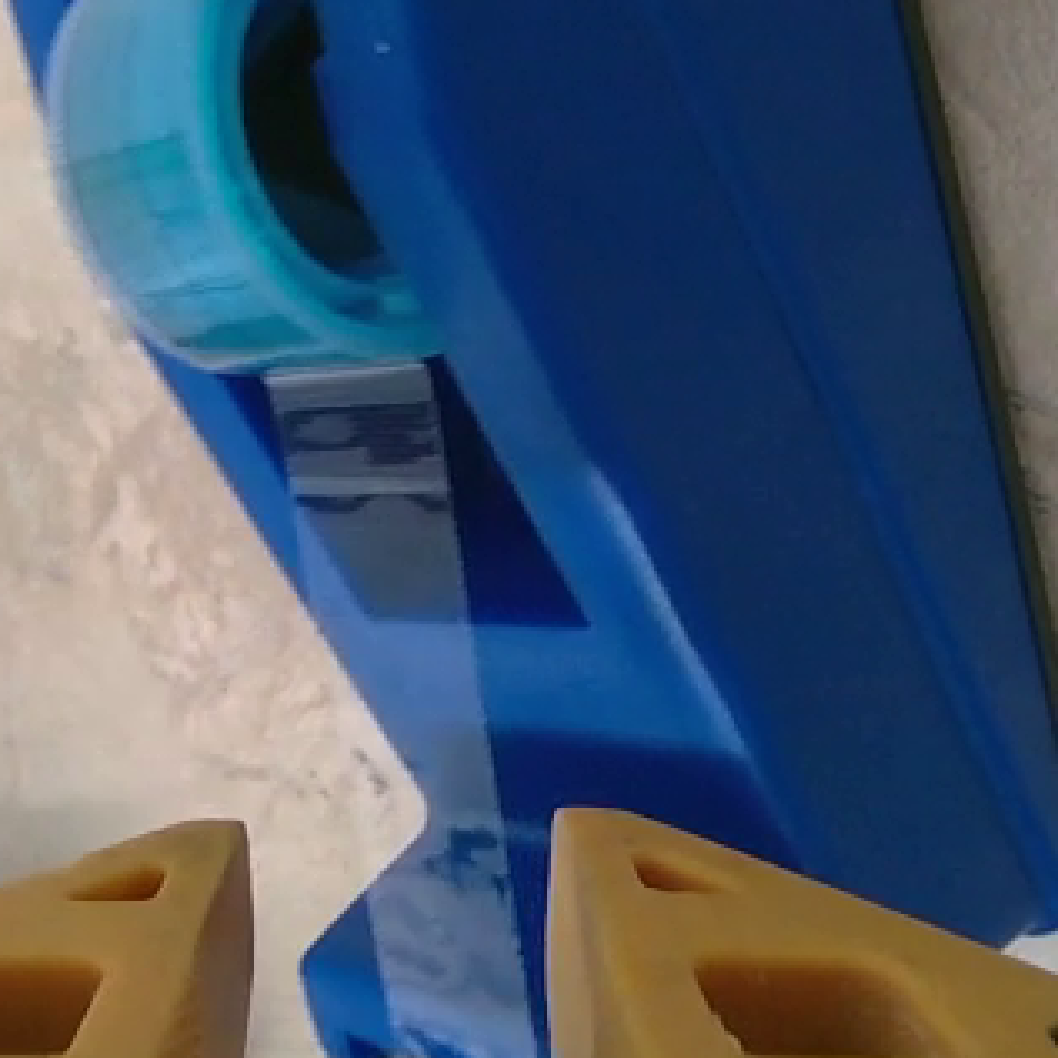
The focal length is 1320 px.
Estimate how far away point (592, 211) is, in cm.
9.8
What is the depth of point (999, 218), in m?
0.130
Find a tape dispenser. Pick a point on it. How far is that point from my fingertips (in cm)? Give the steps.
Where the fingertips would meet: at (405, 873), depth ≈ 9.4 cm
Tape dispenser: at (675, 211), depth ≈ 10.3 cm
Forward = object depth - fingertip depth = 10.3 - 9.4 = 0.9 cm
Right of the fingertips ≈ 2.1 cm
Down from the fingertips ≈ -4.9 cm
Straight-line distance = √(forward² + right² + down²) = √(0.9² + 2.1² + (-4.9)²) = 5.4 cm
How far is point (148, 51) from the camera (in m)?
0.095
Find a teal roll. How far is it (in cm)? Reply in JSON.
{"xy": [225, 138], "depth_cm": 9.3}
